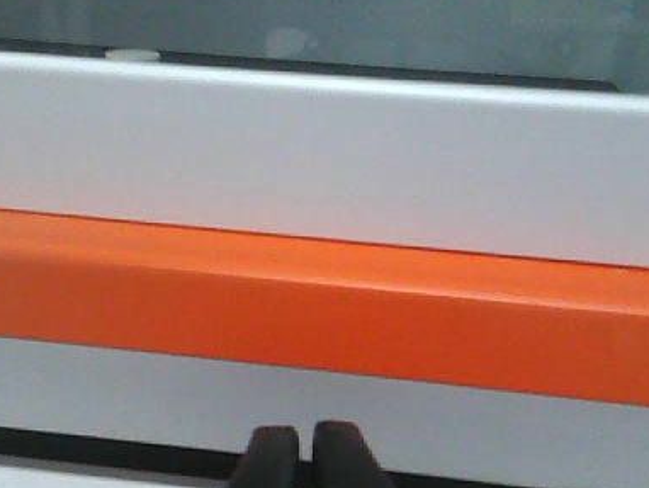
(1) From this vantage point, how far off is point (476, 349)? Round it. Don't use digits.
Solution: Nineteen centimetres.
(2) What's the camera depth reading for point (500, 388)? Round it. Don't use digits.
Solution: Nineteen centimetres.
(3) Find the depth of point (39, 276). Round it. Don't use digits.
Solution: Nineteen centimetres.
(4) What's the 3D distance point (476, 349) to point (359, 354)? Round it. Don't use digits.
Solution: Three centimetres.
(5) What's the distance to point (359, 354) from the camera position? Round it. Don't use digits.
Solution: Nineteen centimetres.
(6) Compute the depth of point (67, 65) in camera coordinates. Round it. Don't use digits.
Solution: Nineteen centimetres.
